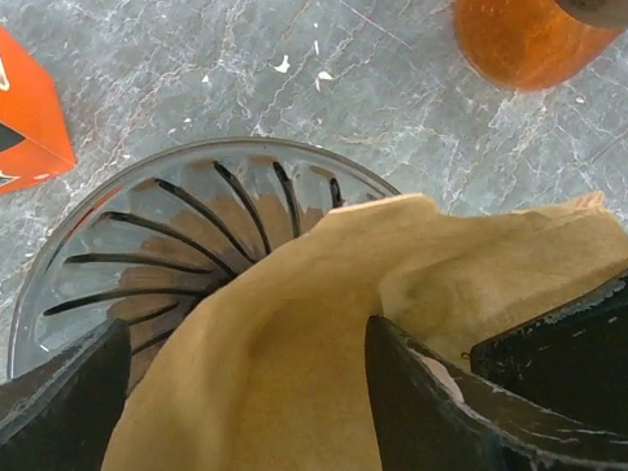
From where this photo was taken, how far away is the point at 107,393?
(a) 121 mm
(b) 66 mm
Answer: (a)
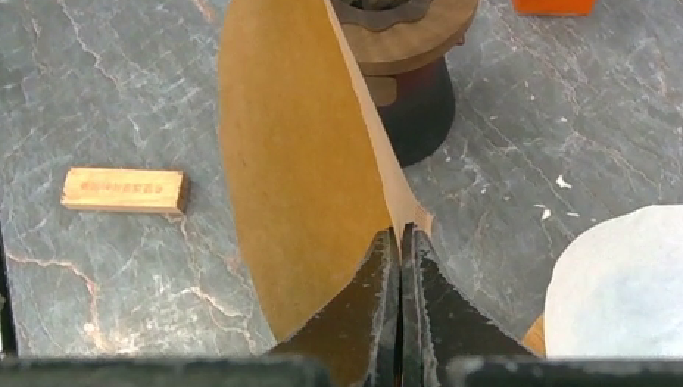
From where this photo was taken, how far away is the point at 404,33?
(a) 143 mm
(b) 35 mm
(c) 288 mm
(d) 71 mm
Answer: (c)
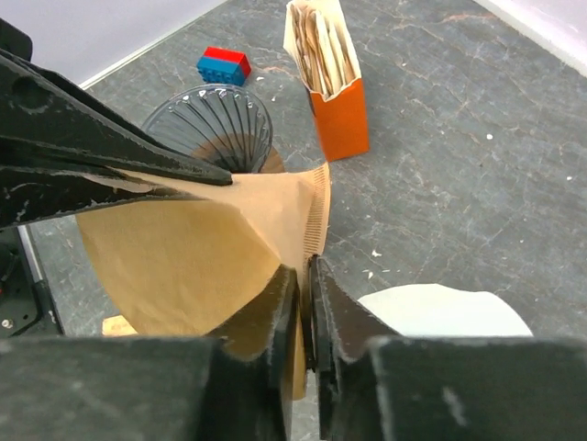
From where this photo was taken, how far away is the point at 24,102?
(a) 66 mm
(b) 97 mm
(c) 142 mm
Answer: (b)
